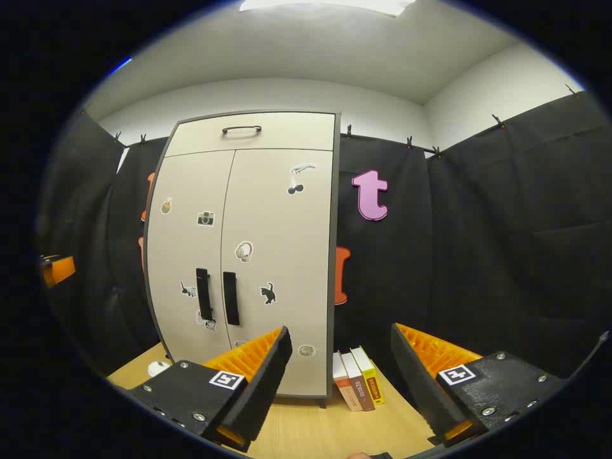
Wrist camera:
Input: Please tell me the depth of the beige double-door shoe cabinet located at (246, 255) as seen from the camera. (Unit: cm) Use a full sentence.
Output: Along the camera's viewing axis, the beige double-door shoe cabinet located at (246, 255) is 47.4 centimeters out.
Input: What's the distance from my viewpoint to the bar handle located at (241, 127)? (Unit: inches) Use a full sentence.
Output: The depth of the bar handle located at (241, 127) is 20.0 inches.
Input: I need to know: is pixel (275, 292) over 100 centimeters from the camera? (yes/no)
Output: no
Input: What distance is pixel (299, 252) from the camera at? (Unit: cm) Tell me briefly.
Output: In camera coordinates, pixel (299, 252) has a depth of 47.1 centimeters.
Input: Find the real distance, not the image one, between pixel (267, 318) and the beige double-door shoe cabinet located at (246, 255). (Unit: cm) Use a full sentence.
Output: The estimated distance from the beige double-door shoe cabinet located at (246, 255) to pixel (267, 318) is 18.2 centimeters.
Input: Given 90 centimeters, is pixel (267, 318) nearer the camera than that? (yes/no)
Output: yes
